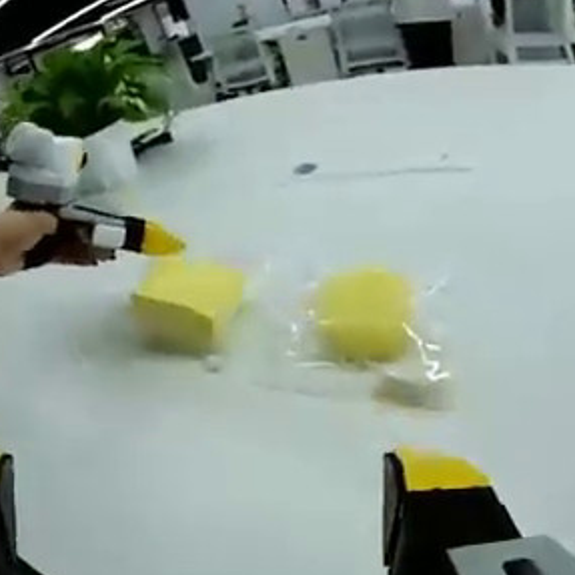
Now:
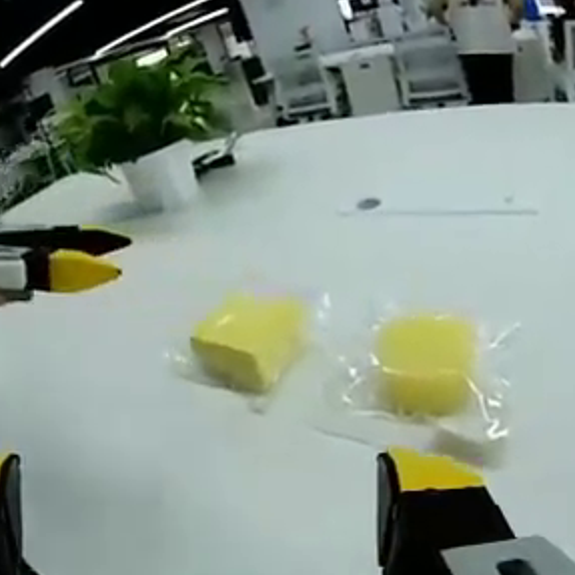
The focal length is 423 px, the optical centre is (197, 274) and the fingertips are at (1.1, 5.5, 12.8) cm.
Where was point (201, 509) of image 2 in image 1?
[161, 469]
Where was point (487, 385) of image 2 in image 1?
[426, 331]
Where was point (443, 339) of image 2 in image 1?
[382, 292]
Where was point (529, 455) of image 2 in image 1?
[473, 395]
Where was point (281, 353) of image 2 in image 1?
[229, 315]
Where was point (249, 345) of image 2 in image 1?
[208, 310]
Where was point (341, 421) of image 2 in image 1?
[286, 374]
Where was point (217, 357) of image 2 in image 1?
[165, 323]
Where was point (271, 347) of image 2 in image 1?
[222, 310]
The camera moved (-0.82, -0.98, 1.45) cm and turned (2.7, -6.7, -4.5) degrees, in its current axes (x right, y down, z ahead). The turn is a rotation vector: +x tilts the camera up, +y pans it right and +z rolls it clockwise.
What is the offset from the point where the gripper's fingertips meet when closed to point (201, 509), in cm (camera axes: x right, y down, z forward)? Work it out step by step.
Match in image 1: (161, 469)
Lens distortion: too large to triangulate
Depth ≈ 26.6 cm
Right of the camera ≈ 0.3 cm
Down from the camera ≈ 16.7 cm
Offset = (right, down, depth) - fingertips = (0.3, 16.7, 26.6) - (1.1, 5.5, 12.8) = (-0.8, 11.2, 13.8) cm
Between the fingers? no
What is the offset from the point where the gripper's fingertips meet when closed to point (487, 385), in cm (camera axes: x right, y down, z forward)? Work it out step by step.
Match in image 1: (426, 331)
Lens distortion: too large to triangulate
Depth ≈ 24.6 cm
Right of the camera ≈ 21.0 cm
Down from the camera ≈ 8.1 cm
Offset = (right, down, depth) - fingertips = (21.0, 8.1, 24.6) - (1.1, 5.5, 12.8) = (19.9, 2.6, 11.8) cm
Between the fingers? no
